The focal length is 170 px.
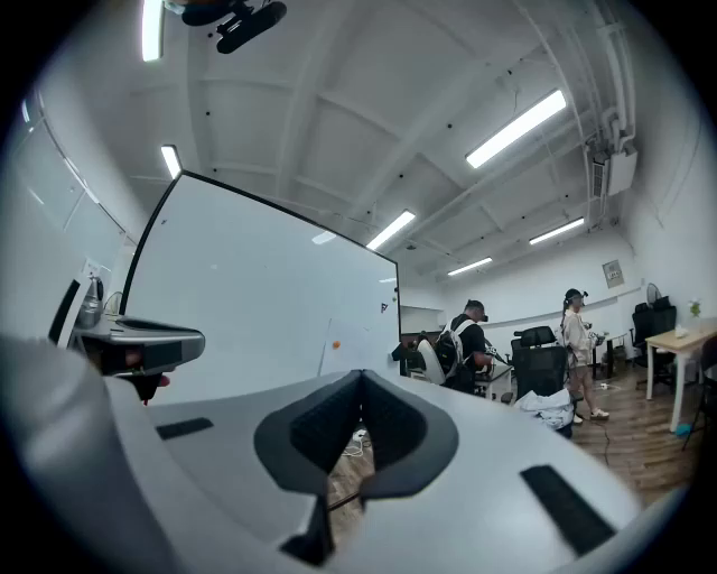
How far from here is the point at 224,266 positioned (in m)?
0.465

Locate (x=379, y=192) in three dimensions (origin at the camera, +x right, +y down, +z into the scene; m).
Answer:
(0.344, -1.732, 2.865)

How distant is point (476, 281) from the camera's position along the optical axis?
4663 mm

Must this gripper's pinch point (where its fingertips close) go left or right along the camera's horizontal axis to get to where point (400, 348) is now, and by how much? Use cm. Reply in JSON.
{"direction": "right", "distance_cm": 24.2}

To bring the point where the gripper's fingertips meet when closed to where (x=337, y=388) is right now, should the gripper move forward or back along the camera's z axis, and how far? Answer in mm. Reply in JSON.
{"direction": "back", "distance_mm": 23}

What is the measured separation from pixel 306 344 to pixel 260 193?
3633mm

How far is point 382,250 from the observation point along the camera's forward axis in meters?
4.441

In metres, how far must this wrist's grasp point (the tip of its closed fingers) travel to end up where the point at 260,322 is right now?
0.527

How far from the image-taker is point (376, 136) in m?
1.979

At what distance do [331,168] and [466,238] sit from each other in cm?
353.7

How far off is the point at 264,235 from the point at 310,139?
2502 millimetres

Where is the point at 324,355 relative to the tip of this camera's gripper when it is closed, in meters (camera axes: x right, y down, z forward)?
(-0.138, 0.227, 0.535)

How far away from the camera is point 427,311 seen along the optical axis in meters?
5.387

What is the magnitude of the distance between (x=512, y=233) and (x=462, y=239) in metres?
1.264

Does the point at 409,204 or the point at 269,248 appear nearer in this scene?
the point at 269,248

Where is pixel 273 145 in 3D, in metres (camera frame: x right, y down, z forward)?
(-1.352, -2.205, 2.011)

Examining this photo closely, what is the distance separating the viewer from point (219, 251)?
0.457m

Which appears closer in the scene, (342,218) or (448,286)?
(342,218)

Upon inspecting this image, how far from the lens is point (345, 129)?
189.3 cm

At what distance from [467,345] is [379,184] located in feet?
8.992

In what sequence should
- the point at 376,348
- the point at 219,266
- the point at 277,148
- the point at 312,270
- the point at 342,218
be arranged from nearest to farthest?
the point at 219,266, the point at 312,270, the point at 376,348, the point at 277,148, the point at 342,218

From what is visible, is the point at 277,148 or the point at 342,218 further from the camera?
the point at 342,218

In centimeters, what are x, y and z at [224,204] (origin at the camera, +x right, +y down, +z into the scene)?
(-49.7, -29.9, 48.4)

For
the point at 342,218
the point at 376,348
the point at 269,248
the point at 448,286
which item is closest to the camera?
the point at 269,248

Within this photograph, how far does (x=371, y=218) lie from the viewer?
3.594m

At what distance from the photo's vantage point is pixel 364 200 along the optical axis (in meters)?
3.035

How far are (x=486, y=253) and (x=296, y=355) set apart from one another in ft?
17.220
